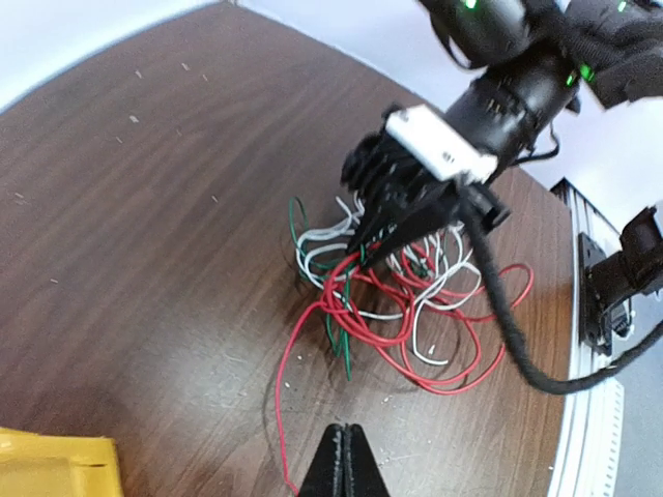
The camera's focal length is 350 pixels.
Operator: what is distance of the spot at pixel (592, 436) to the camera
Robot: 28.9 cm
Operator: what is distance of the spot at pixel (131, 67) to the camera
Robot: 32.9 cm
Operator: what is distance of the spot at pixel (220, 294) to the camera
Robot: 24.5 cm
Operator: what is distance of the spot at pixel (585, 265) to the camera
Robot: 41.6 cm
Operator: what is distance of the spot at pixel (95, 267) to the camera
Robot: 21.9 cm
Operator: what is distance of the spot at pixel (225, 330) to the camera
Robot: 23.4 cm
